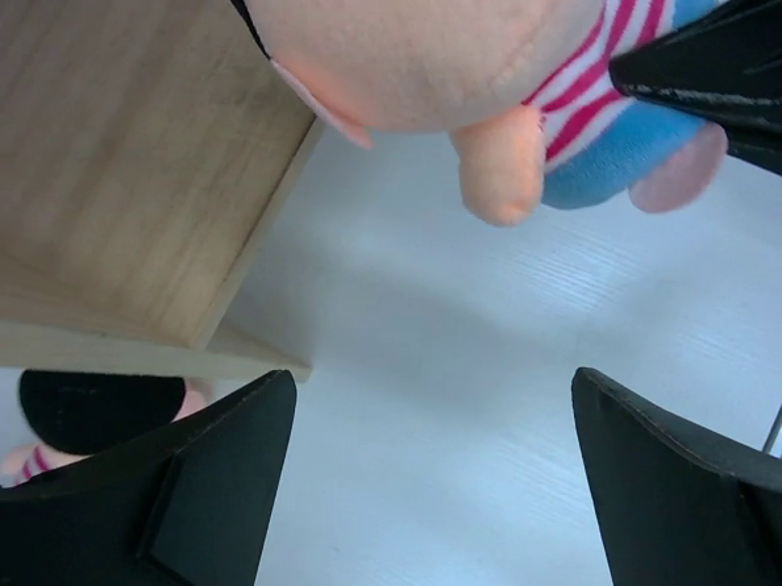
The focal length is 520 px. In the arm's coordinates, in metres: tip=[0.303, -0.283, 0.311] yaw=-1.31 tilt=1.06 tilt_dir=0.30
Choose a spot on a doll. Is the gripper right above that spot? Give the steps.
Doll: at (507, 75)
Spot straight below the gripper: (457, 405)
Gap right in the picture ≈ 0.021 m
Gap up in the picture ≈ 0.070 m
Picture right, in the arm's axes = (cos(yaw), sin(yaw)) = (cos(-1.31), sin(-1.31)) = (0.258, -0.966)
Picture up, in the arm's axes = (-sin(yaw), cos(yaw)) = (0.966, 0.258)
Move = gap right * picture right + gap up * picture up = 0.021 * (0.258, -0.966) + 0.070 * (0.966, 0.258) = (0.073, -0.002) m
Goal = tip + move = (0.303, -0.283) + (0.073, -0.002) = (0.376, -0.285) m
Length of the move = sqrt(0.073^2 + (-0.002)^2) = 0.073 m
Lined up (within 0.02 m)? 0.073 >= 0.02, so no
